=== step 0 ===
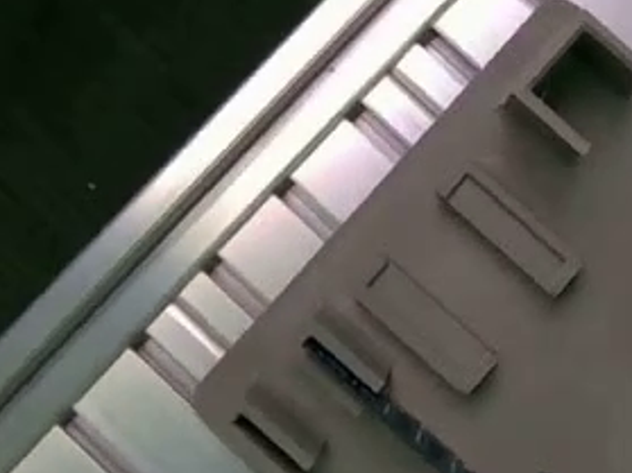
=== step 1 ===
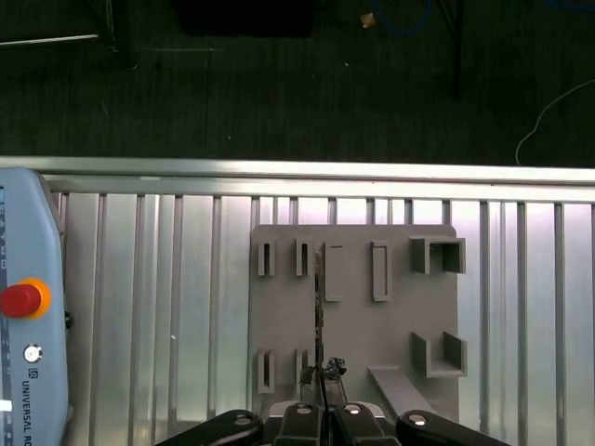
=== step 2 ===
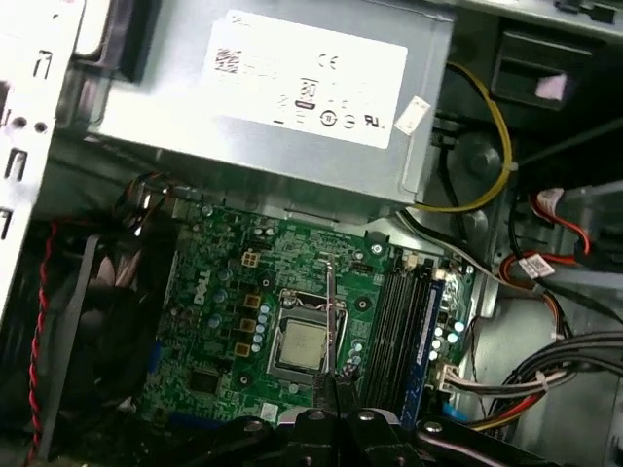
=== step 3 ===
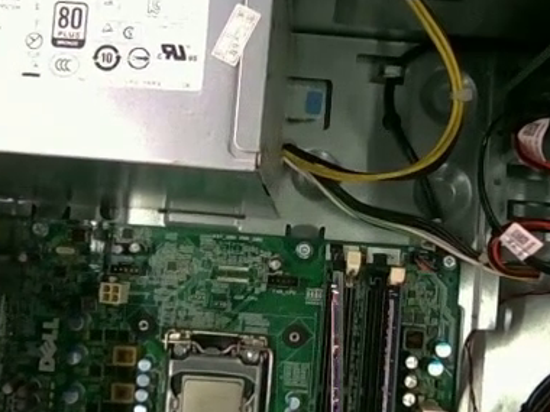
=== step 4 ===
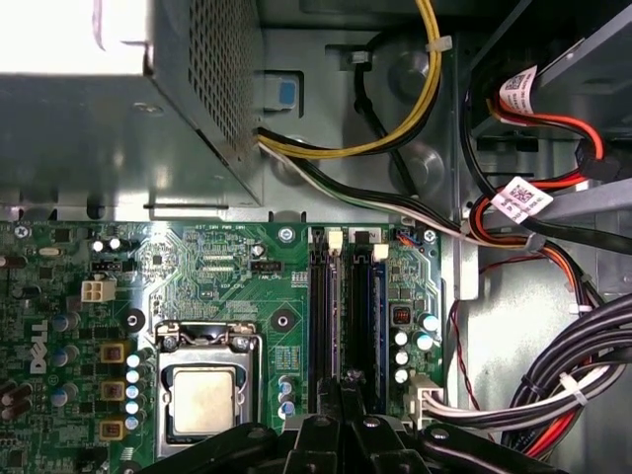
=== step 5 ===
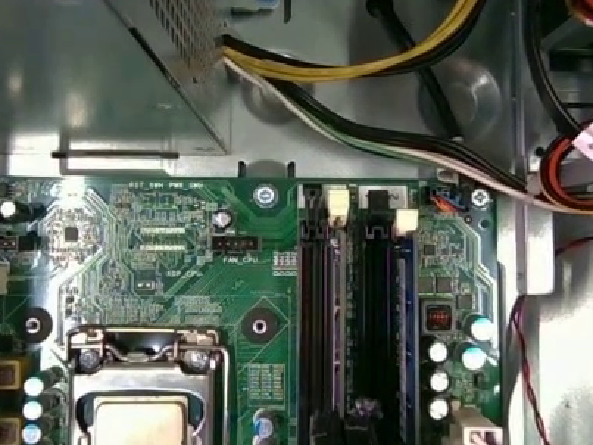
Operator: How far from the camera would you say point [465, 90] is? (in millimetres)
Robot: Around 210 millimetres
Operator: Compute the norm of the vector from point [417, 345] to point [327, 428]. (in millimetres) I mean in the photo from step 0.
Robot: Around 48 millimetres
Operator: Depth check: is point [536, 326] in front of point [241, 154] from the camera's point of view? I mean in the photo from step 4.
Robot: No
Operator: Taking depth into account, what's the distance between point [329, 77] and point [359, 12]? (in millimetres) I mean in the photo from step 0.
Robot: Around 28 millimetres
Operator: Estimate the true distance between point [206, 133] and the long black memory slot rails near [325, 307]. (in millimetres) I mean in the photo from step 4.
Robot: Around 119 millimetres
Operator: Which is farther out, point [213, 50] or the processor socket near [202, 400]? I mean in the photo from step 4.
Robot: The processor socket near [202, 400]
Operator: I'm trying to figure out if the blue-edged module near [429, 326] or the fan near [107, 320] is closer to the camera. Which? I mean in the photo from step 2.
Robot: The fan
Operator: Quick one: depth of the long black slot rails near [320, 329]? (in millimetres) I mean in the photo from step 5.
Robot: Around 192 millimetres
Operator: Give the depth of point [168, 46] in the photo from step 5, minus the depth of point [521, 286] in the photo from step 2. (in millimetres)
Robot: -165 millimetres
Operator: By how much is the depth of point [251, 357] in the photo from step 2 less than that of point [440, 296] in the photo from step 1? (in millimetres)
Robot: 76 millimetres
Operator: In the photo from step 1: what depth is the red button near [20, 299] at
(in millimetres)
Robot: Around 311 millimetres
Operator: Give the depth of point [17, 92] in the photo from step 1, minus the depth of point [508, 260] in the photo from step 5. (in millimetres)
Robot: 971 millimetres
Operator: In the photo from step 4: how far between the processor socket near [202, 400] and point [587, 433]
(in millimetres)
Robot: Around 212 millimetres
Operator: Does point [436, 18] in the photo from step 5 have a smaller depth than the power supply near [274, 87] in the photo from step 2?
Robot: No
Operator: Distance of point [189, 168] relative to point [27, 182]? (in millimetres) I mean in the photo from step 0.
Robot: Around 951 millimetres
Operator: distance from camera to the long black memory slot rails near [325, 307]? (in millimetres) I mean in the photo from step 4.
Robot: Around 192 millimetres
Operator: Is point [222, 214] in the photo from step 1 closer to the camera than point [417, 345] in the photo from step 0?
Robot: No
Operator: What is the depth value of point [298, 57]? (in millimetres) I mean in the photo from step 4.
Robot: Around 215 millimetres
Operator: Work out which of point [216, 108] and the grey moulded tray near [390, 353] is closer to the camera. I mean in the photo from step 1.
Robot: The grey moulded tray near [390, 353]
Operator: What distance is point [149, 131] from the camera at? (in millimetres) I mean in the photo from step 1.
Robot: Around 1172 millimetres
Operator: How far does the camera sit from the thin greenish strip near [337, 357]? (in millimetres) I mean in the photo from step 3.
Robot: Around 275 millimetres
